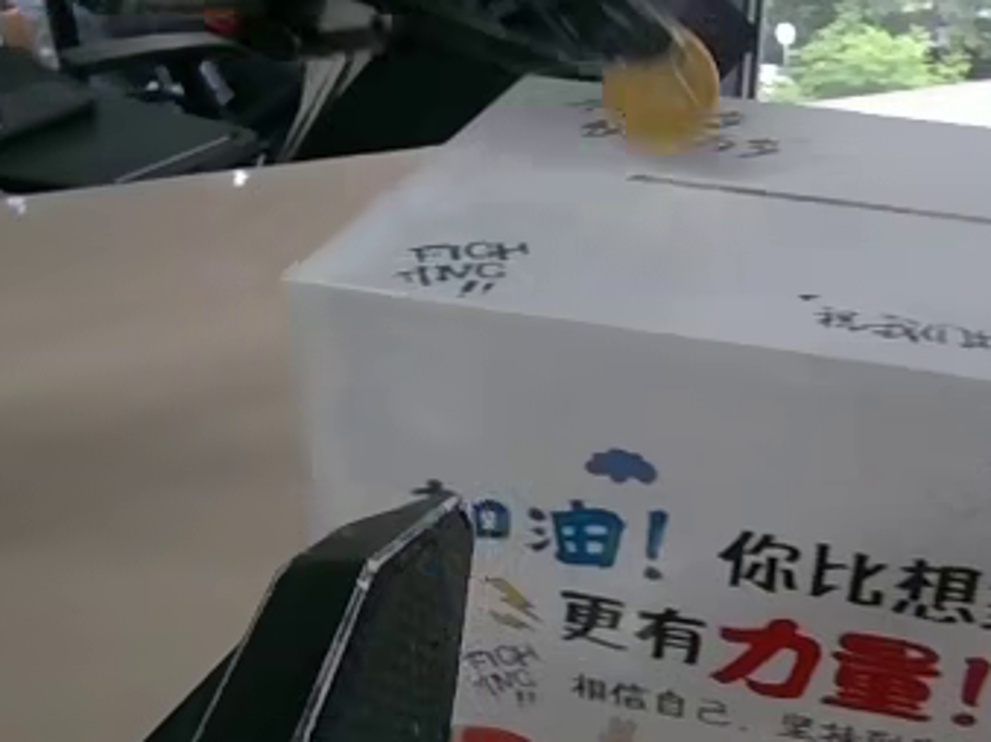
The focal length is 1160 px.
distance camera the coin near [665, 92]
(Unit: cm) Approx. 23.6 centimeters.
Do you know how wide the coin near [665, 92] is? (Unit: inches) Approx. 0.9 inches.
